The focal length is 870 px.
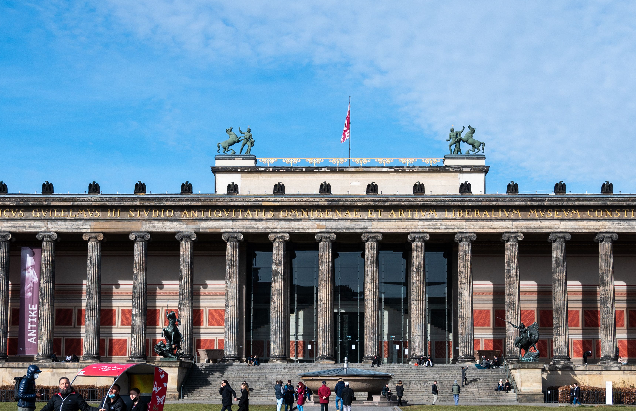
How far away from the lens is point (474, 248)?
6933 centimetres

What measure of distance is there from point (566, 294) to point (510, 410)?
2318 cm

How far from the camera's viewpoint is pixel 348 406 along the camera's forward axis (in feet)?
123

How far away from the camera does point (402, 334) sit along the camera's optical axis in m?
70.2

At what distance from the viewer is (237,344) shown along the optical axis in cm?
6447

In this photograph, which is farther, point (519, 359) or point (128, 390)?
point (519, 359)

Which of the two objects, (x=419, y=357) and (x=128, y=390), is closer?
(x=128, y=390)

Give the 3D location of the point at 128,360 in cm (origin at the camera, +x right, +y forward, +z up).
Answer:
(-1420, 6513, -1161)

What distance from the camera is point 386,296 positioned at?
70267 mm

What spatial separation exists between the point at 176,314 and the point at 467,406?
1095 inches

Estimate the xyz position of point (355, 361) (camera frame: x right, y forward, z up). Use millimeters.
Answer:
(3096, 70245, -12683)

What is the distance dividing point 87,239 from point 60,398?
5100 centimetres

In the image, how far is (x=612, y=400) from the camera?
51032mm

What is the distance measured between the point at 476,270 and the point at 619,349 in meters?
12.6

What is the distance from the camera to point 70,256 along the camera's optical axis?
70547mm

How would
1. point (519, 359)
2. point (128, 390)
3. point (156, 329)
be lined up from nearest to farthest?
1. point (128, 390)
2. point (519, 359)
3. point (156, 329)

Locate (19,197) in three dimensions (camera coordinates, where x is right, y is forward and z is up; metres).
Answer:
(-22.31, 65.36, 0.59)

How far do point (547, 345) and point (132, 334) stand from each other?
32249 millimetres

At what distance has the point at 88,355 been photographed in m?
63.6

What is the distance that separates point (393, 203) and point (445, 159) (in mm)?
12354

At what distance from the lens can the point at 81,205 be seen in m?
65.5

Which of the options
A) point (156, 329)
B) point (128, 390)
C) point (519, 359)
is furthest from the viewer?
point (156, 329)

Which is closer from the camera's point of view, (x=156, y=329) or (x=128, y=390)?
(x=128, y=390)
